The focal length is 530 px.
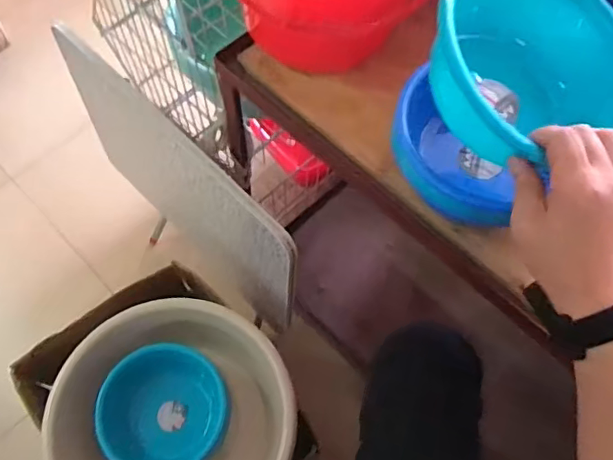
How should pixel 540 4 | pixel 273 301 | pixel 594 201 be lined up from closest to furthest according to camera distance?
1. pixel 594 201
2. pixel 540 4
3. pixel 273 301

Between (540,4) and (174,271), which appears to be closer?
(540,4)

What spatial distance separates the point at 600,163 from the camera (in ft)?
1.267

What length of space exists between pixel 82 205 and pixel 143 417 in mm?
821

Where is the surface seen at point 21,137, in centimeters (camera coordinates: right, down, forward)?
(-112.8, -36.3, 205.6)

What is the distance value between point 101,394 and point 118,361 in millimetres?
61

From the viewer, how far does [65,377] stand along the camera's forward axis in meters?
0.776

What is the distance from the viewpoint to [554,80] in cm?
51.0

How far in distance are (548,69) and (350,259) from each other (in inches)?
29.41

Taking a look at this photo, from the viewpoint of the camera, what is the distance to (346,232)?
1.211 metres

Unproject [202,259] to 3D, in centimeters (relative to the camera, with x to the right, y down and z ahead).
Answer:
(-24.5, 7.0, 123.6)

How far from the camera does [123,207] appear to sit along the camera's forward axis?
145.2 centimetres

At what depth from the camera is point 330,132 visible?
66.0 cm

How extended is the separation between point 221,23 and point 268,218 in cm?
29.8

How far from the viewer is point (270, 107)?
2.273 feet

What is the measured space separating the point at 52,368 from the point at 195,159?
0.413 metres

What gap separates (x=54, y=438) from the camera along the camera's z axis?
0.743m

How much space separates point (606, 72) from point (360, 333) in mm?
840

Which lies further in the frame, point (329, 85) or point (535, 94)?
point (329, 85)

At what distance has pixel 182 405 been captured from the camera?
2.747 feet

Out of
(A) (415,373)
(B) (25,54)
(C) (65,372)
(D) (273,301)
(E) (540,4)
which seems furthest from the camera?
(B) (25,54)

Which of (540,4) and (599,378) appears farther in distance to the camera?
(540,4)

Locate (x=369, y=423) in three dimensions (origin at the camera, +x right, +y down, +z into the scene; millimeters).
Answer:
(81, 249, 680)
